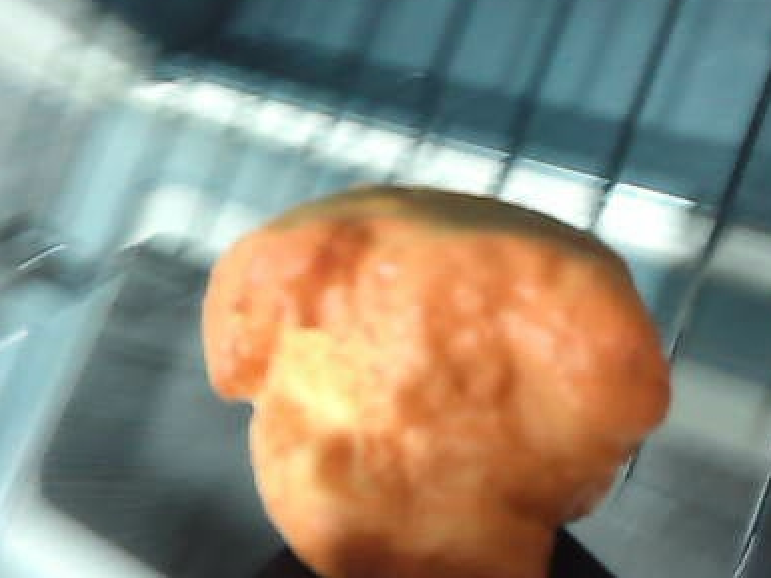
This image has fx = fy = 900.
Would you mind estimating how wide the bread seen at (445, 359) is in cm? 4.4 centimetres wide.
